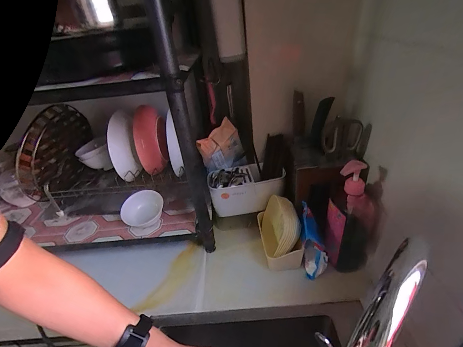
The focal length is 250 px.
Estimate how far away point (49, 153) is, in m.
0.74
